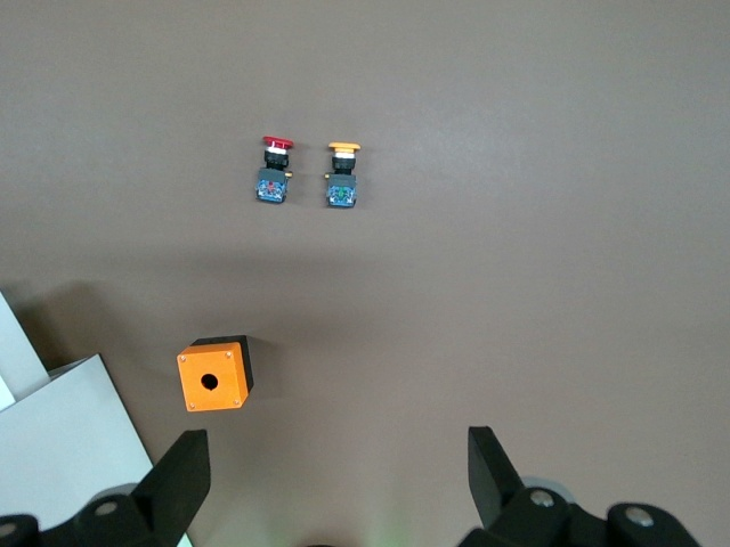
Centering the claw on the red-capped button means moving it 10 centimeters to the left and 18 centimeters up.
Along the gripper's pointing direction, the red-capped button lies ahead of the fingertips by 39 centimeters.
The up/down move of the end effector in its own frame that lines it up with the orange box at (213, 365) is 10 centimeters down.
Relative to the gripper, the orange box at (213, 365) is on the left.
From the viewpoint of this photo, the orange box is 55 centimeters away.
